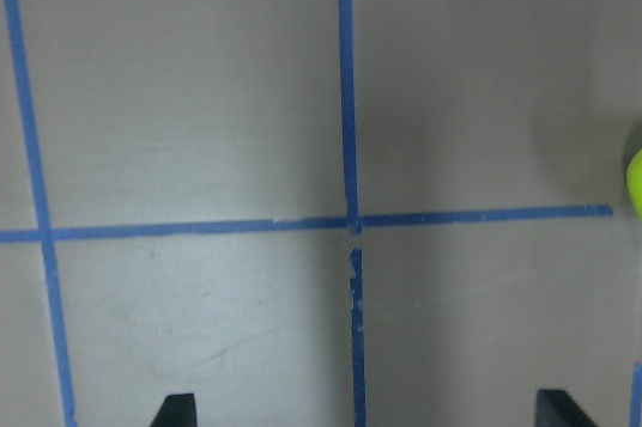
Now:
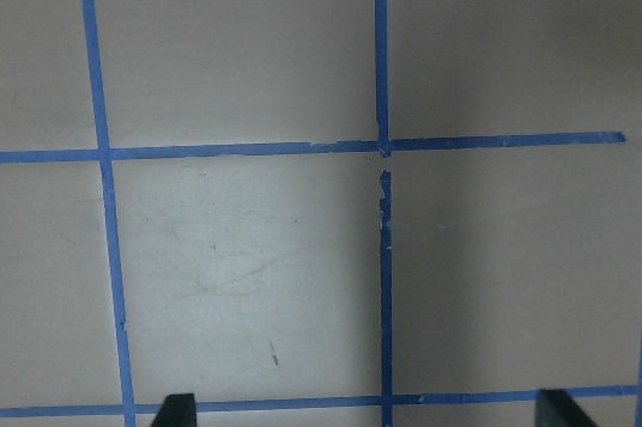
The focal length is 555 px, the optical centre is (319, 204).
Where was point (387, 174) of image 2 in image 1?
[357, 251]
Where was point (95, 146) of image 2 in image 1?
[34, 226]
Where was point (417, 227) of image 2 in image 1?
[390, 307]
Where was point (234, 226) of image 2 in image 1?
[191, 309]
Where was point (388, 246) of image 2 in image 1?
[359, 328]
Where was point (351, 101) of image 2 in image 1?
[317, 174]
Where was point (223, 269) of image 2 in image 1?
[180, 355]
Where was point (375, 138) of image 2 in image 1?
[344, 214]
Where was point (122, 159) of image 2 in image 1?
[66, 240]
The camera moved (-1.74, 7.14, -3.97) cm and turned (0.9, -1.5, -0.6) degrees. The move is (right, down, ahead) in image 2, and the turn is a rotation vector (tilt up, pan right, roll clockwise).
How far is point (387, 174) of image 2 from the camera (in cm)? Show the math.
In image 1: (357, 251)
Lens distortion: small
Without the rotation = (357, 251) rotated by (-0.9, 1.5, 0.6) degrees = (371, 260)
Shift in y = 260 - 174 = 86 px
Pixels from centre = 260 - 204 = 56 px
Depth = (focal length * move down - pixels from centre * move ahead) / shift = (555 * 7.14 - 56 * (-3.97)) / 86 = (3962.7 - (-222.32)) / 86 = 4185.02 / 86 = 48.7 cm
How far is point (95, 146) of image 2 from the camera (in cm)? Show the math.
In image 1: (34, 226)
Lens distortion: small
Without the rotation = (34, 226) rotated by (-0.9, 1.5, 0.6) degrees = (52, 232)
Shift in y = 232 - 146 = 86 px
Pixels from centre = 232 - 204 = 28 px
Depth = (focal length * move down - pixels from centre * move ahead) / shift = (555 * 7.14 - 28 * (-3.97)) / 86 = (3962.7 - (-111.16)) / 86 = 4073.86 / 86 = 47.4 cm
